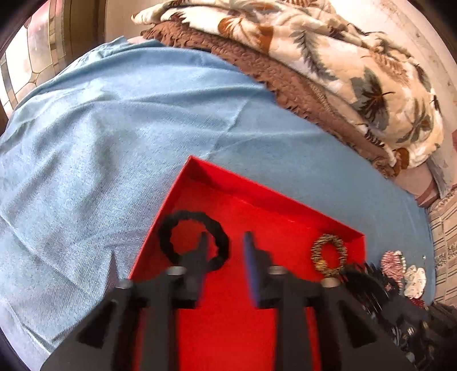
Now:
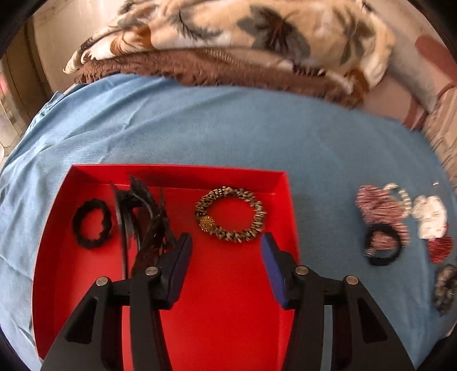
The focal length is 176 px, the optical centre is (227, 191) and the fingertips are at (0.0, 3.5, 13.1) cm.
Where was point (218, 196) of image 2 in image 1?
[323, 240]
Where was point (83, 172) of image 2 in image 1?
[201, 169]
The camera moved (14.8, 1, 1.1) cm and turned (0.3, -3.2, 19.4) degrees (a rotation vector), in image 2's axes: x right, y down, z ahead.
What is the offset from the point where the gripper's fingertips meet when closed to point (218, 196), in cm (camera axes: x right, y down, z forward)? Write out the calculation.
Match in image 1: (323, 240)
Lens distortion: too large to triangulate
Estimated depth ≈ 16.8 cm
Right of the camera = (x - centre x) · depth / focal length = (218 - 227) · 16.8 / 176 = -0.9 cm
Down from the camera = (y - centre y) · depth / focal length = (196 - 191) · 16.8 / 176 = 0.5 cm
From the fingertips = (right, down, depth) - fingertips = (-0.9, 0.5, 16.8) - (0.0, 3.5, 13.1) = (-0.9, -3.0, 3.7) cm
Between the fingers? no
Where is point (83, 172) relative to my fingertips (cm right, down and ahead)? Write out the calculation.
Match in image 1: (201, 169)
Lens distortion: too large to triangulate
Estimated depth ≈ 15.3 cm
Right of the camera ≈ -16.8 cm
Down from the camera ≈ -2.2 cm
From the fingertips = (right, down, depth) - fingertips = (-16.8, -2.2, 15.3) - (0.0, 3.5, 13.1) = (-16.8, -5.7, 2.2) cm
Between the fingers? no
